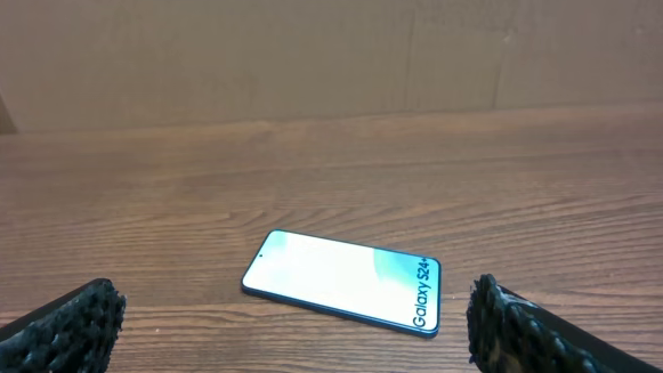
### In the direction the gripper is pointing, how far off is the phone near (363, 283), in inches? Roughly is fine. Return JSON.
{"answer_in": 6}

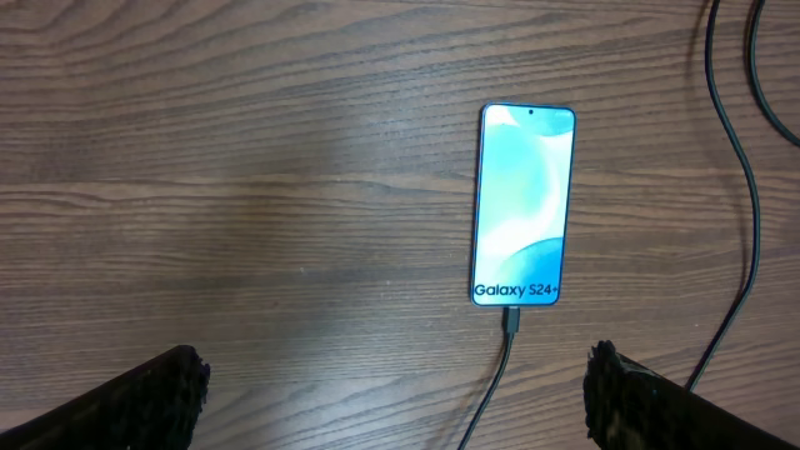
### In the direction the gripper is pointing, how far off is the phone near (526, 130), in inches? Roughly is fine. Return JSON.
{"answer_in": 9}

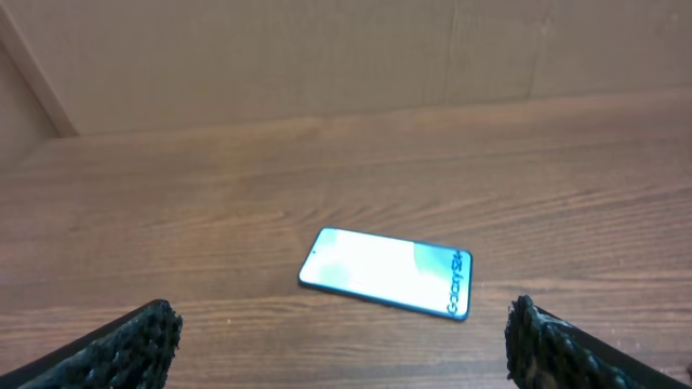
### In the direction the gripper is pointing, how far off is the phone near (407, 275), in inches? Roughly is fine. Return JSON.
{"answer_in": 7}

